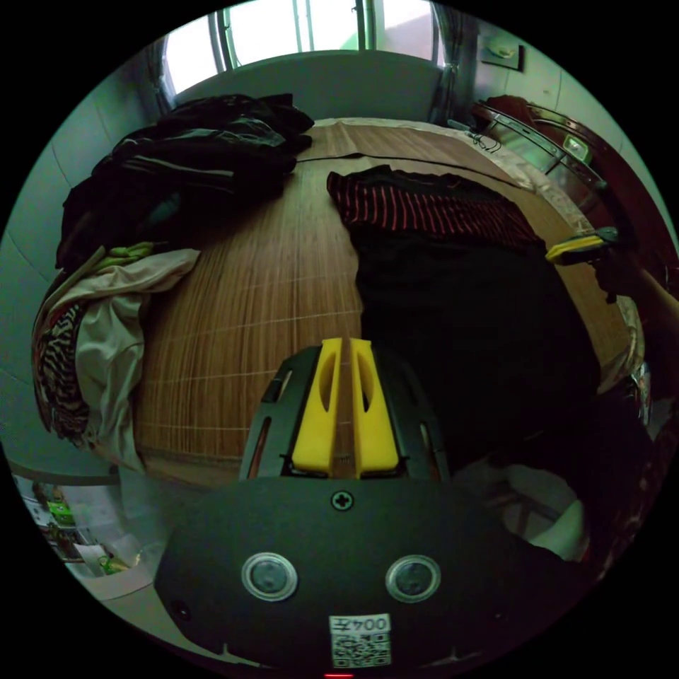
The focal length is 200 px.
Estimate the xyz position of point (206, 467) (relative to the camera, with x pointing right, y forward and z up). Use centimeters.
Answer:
(-18.3, 20.0, -16.3)

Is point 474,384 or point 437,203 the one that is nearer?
point 474,384

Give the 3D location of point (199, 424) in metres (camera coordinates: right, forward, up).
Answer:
(-0.196, 0.218, -0.108)

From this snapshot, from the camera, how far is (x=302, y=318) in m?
0.272

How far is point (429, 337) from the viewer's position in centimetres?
25.0

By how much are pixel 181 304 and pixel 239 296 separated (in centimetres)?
13.4

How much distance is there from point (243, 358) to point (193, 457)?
16.2 cm

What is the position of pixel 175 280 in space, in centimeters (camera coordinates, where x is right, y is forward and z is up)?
(-33.7, 30.3, 13.2)

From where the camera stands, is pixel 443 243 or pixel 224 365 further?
pixel 443 243

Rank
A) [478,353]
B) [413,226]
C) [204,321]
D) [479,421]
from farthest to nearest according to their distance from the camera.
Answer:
[413,226] → [204,321] → [478,353] → [479,421]

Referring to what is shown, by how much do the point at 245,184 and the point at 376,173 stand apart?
1.104ft

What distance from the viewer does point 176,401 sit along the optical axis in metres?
0.230

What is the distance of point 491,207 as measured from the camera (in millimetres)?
376

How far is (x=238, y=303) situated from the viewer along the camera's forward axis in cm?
28.6

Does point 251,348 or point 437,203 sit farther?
point 437,203

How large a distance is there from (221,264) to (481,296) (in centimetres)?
47.1

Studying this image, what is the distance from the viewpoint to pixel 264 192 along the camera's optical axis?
383mm

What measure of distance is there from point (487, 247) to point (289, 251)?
0.401 m

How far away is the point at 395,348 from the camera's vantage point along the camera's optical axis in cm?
24.8

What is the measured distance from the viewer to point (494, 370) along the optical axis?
23.0cm

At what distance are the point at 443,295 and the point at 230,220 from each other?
486mm

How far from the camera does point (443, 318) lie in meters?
0.260

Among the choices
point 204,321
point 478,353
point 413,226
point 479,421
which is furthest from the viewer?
point 413,226
